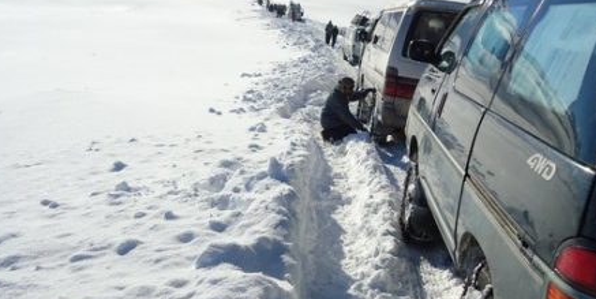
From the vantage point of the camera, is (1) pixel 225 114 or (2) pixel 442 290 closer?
(2) pixel 442 290

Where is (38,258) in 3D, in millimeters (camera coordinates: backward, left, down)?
(-4133, 1731, 734)

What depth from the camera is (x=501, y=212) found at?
2.34 meters

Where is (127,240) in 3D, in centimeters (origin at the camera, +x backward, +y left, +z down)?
(-441, 123, 66)

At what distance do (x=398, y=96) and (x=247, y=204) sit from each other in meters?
3.18

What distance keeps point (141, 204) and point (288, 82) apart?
24.9 feet

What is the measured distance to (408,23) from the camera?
24.7 feet

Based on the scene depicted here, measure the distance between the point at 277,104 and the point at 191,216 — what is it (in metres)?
5.53

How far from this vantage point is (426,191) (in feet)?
14.0

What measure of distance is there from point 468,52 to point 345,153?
4.36 m

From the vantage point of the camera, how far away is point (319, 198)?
6.21 meters

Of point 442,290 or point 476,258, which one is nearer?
point 476,258

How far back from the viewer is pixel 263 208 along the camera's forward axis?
506cm

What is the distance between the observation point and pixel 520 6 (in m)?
3.12

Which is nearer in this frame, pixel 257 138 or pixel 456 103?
pixel 456 103

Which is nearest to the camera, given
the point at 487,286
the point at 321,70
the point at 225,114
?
the point at 487,286

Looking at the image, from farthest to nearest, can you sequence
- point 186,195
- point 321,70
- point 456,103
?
point 321,70 → point 186,195 → point 456,103

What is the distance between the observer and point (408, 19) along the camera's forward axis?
7.56 metres

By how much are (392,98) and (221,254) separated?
4166 millimetres

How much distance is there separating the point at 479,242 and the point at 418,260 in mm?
2190

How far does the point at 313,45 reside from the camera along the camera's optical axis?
23.2m

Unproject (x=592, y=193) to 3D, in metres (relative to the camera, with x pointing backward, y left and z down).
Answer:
(-1.67, -0.85, 0.13)

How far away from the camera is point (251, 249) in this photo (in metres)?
4.28
